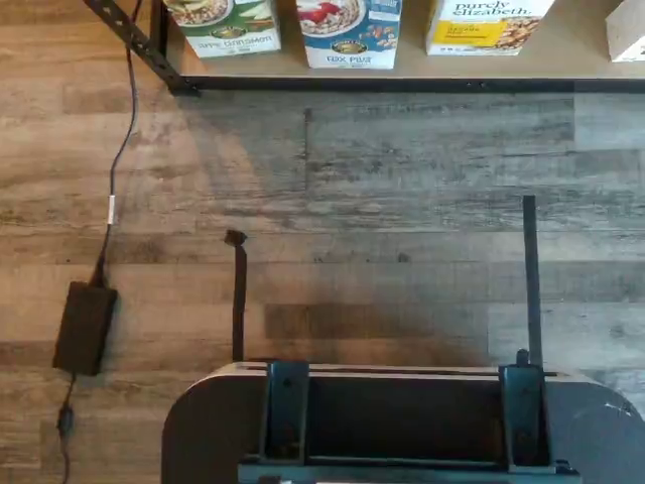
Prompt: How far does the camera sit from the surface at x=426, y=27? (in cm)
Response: Approximately 86.7 cm

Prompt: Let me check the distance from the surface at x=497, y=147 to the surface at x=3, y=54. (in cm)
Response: Approximately 82.8 cm

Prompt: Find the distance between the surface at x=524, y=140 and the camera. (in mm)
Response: Approximately 956 mm

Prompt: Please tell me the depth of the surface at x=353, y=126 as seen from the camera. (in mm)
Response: Approximately 974 mm

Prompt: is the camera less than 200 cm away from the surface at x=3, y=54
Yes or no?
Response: Yes

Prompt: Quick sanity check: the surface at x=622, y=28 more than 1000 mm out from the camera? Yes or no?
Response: No

